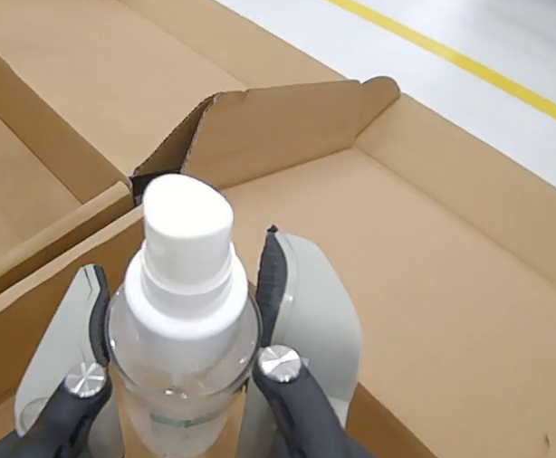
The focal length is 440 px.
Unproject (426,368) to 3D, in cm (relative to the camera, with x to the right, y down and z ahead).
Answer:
(6.3, 6.2, 19.7)

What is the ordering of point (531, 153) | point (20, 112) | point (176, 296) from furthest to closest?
point (531, 153)
point (20, 112)
point (176, 296)

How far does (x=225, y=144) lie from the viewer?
0.228 metres

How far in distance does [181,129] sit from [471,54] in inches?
72.46

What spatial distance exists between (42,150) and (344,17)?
5.694ft

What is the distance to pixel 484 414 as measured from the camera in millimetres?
190

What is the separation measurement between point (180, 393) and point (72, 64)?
27.2cm

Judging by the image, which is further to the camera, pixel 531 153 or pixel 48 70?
pixel 531 153

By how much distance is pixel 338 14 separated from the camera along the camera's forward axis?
1.795m

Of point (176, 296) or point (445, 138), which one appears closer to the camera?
point (176, 296)

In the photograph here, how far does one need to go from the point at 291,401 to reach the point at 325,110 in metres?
0.249

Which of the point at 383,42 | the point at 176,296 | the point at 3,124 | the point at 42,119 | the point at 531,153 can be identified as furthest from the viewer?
the point at 383,42

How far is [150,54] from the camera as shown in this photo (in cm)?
36.9

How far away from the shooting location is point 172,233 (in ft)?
0.244

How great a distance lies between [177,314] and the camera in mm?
84

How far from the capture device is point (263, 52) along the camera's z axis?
0.426m

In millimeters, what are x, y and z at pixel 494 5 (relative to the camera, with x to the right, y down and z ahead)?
(929, -966, 2095)

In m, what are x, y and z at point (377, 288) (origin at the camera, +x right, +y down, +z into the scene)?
(0.048, 0.031, 0.228)

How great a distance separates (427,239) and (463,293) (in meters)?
0.046

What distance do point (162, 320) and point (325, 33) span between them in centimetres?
177.5

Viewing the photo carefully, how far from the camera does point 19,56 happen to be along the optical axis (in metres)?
0.269

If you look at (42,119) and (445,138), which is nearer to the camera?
(42,119)

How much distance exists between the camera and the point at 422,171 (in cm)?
35.5
